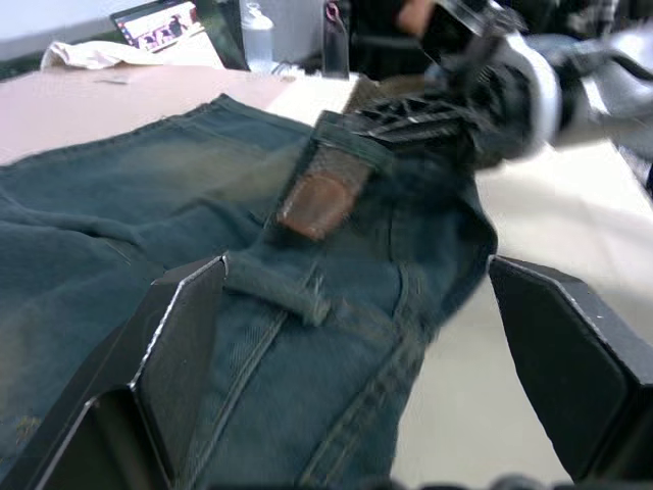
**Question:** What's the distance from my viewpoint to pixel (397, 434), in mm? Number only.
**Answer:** 183

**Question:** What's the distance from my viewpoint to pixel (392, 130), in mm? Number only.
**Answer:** 226

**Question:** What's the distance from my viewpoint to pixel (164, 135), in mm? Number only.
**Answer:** 409

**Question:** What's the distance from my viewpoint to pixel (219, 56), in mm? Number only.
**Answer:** 932

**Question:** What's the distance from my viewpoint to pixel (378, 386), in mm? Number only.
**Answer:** 186

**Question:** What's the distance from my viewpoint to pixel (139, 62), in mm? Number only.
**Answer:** 620

